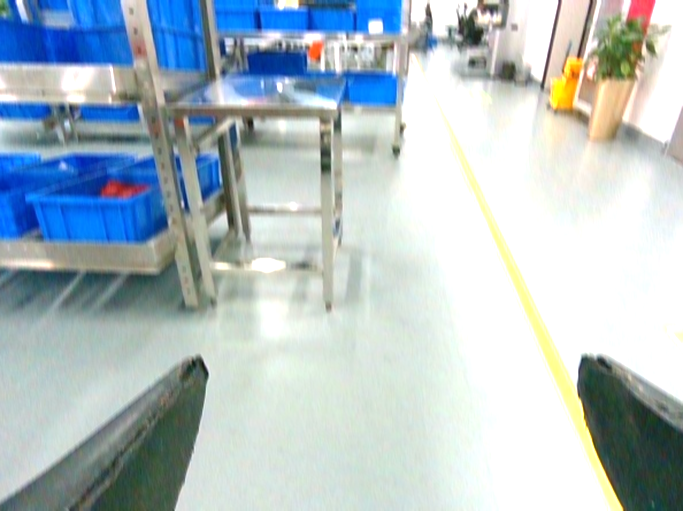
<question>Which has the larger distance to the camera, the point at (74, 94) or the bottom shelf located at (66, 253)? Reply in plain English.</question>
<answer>Between the bottom shelf located at (66, 253) and the point at (74, 94), the one that lies farther from the camera is the bottom shelf located at (66, 253).</answer>
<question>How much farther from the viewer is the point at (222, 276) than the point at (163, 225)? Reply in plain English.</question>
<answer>The additional distance from the camera to the point at (222, 276), beyond the point at (163, 225), is 0.34 meters.</answer>
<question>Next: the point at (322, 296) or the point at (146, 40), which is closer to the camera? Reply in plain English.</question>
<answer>Of the point at (146, 40) and the point at (322, 296), the one nearer the lens is the point at (146, 40).</answer>
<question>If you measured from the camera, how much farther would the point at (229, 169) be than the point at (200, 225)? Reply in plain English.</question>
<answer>The point at (229, 169) is farther from the camera than the point at (200, 225) by 0.50 meters.</answer>
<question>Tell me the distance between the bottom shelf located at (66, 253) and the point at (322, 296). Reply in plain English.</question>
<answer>The estimated distance from the point at (322, 296) to the bottom shelf located at (66, 253) is 0.94 meters.</answer>
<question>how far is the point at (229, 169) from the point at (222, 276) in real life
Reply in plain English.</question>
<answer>The actual distance between the point at (222, 276) and the point at (229, 169) is close to 0.51 meters.</answer>
